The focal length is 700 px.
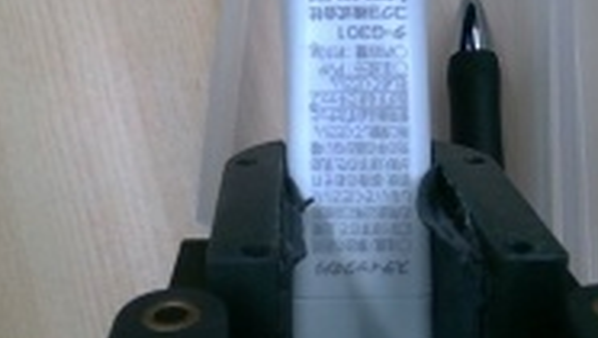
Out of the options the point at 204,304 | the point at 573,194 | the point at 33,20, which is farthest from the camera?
the point at 33,20

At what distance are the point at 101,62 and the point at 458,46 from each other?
8.8 cm

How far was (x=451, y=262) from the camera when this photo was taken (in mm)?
81

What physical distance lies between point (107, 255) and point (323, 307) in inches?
3.47

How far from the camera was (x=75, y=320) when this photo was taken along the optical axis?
160 mm

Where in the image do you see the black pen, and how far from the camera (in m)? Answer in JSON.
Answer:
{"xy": [477, 91], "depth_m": 0.155}

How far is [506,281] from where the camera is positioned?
0.07 meters

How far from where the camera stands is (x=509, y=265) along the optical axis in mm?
71

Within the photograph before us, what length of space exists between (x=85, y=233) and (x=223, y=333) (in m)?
0.11

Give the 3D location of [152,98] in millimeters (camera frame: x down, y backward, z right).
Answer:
(-18, -172, -36)

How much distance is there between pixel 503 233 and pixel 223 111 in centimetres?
10.5

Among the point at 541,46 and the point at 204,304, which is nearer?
the point at 204,304

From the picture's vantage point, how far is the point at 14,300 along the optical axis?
16.3 centimetres

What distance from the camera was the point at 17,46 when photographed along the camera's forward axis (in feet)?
0.59

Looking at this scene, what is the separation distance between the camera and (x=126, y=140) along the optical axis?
0.559 ft

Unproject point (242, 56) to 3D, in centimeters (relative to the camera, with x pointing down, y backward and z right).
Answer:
(-2.8, -17.3, -1.4)

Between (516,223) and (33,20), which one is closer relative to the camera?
(516,223)

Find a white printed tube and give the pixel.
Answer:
[352, 53]

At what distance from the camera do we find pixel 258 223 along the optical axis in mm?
78
